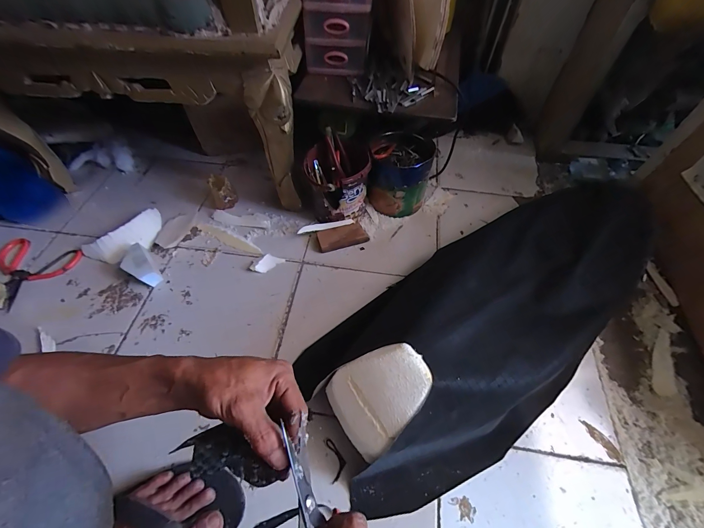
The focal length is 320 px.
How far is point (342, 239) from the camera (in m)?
0.716
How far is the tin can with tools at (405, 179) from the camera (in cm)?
76.0
